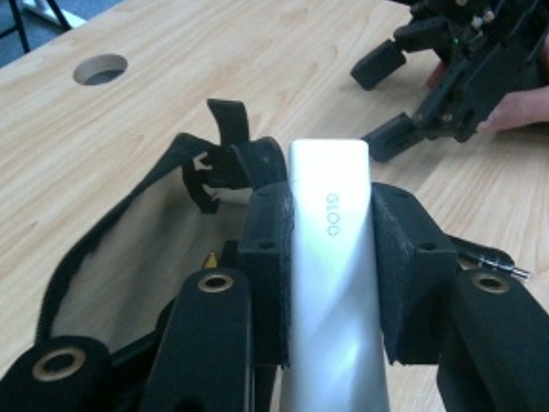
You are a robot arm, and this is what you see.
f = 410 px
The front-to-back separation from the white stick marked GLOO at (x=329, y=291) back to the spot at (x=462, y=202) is 173 mm.
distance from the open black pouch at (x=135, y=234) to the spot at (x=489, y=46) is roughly 240 mm
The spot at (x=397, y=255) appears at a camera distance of 81 mm.
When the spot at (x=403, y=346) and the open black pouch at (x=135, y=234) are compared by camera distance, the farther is the open black pouch at (x=135, y=234).
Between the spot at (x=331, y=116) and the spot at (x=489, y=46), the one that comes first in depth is the spot at (x=489, y=46).
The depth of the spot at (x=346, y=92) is 342 mm.
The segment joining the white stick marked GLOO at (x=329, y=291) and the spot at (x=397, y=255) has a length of 19 mm.
